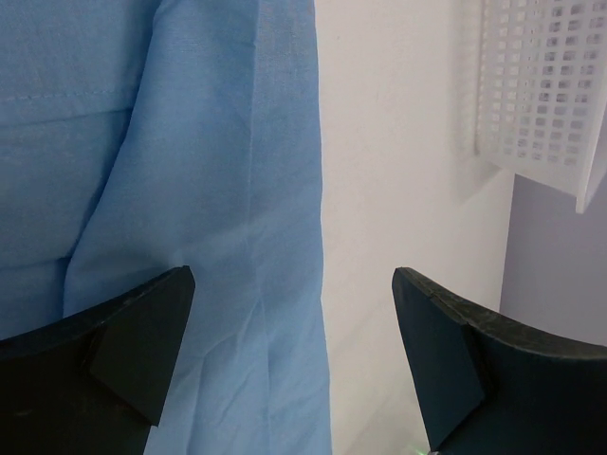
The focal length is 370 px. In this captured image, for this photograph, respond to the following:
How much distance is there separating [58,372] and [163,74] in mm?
96

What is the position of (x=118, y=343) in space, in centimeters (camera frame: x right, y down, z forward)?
(-4.7, 2.9, 9.3)

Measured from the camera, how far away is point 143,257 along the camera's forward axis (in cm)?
13.1

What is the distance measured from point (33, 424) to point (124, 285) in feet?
0.212

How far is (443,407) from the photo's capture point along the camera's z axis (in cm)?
9.9

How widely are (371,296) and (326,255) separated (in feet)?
0.259

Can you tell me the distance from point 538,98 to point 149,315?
35.6 centimetres

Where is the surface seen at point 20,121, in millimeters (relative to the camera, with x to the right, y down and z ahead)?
(-79, -30, 104)

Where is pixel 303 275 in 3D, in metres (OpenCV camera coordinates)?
(0.001, 0.026, 0.209)

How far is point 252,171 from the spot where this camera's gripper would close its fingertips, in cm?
4.6

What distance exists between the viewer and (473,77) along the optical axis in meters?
0.351

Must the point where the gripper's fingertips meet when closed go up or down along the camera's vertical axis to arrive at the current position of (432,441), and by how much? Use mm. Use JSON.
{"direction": "down", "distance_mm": 46}

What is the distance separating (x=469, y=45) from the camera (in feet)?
1.085

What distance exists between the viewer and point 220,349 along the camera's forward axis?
0.170m

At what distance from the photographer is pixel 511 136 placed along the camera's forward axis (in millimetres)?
351

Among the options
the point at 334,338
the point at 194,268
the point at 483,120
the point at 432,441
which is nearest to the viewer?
the point at 432,441

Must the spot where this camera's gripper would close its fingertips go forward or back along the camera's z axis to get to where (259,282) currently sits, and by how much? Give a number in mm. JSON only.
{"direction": "forward", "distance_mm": 32}

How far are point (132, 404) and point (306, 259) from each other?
12.2 cm

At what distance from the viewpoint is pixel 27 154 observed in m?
0.107

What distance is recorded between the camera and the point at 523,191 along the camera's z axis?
59.3 cm

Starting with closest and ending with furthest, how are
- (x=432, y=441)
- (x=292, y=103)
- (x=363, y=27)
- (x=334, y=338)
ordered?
(x=432, y=441) → (x=292, y=103) → (x=363, y=27) → (x=334, y=338)

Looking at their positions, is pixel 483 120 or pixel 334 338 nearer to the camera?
pixel 334 338

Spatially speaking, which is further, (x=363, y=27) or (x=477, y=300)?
(x=477, y=300)

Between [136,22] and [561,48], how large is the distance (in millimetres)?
323

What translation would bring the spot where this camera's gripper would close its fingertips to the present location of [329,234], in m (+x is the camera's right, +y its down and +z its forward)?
(0.023, -0.013, 0.084)

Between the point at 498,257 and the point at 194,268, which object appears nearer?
the point at 194,268

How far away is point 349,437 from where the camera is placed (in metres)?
0.327
